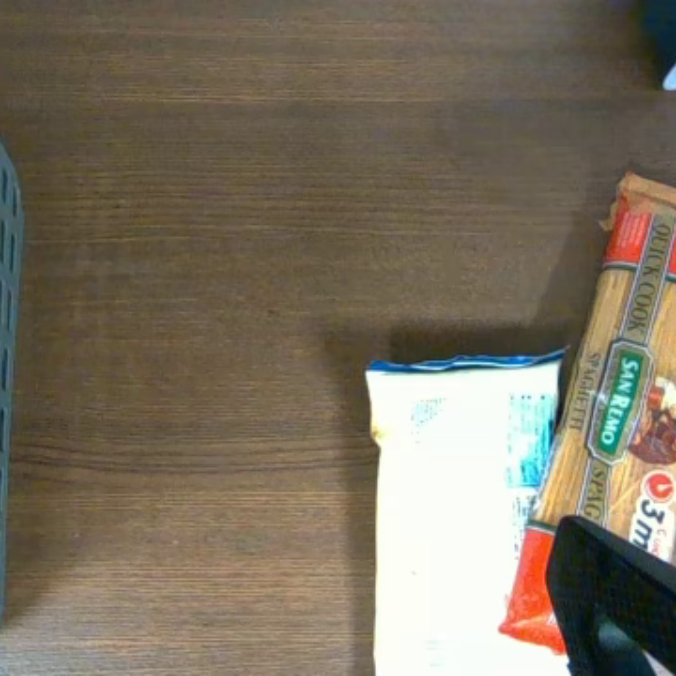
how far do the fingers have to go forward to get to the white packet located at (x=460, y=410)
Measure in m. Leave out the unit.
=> 0.255
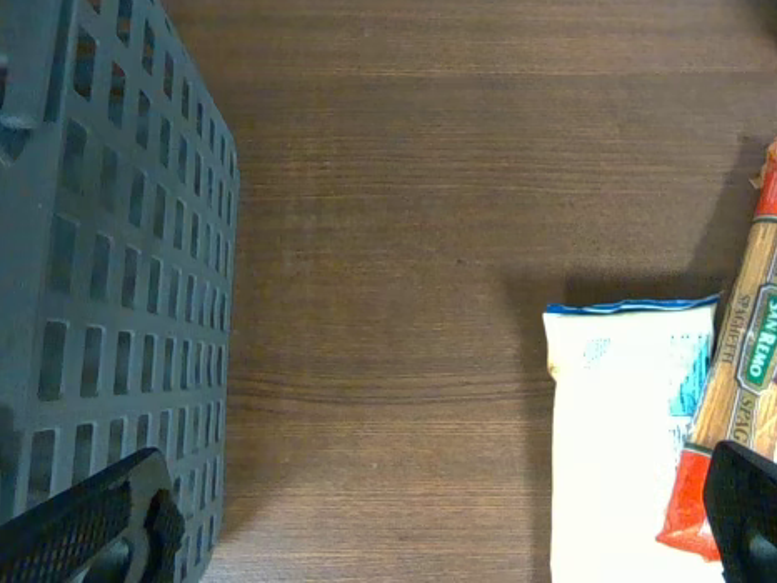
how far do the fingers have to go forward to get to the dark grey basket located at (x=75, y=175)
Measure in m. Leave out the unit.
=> 0.126
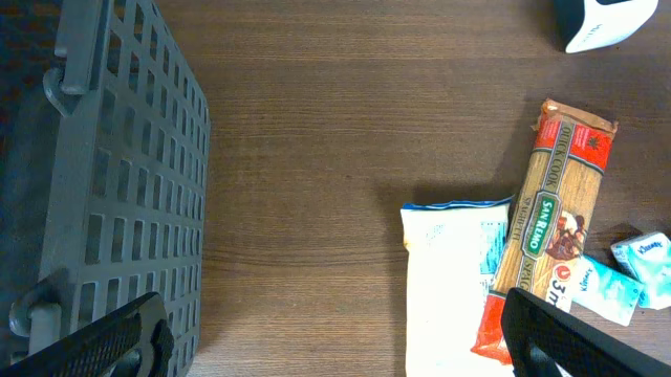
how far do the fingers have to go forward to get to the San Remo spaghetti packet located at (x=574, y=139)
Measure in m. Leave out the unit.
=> 0.314
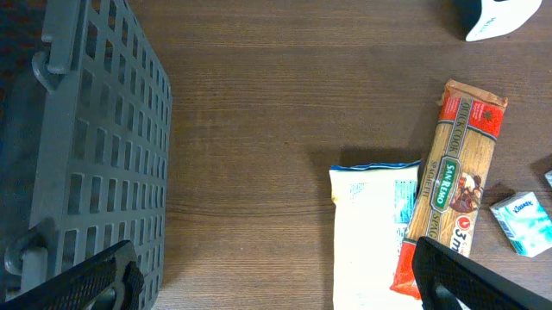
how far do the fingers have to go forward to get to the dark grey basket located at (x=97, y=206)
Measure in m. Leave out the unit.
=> 0.107
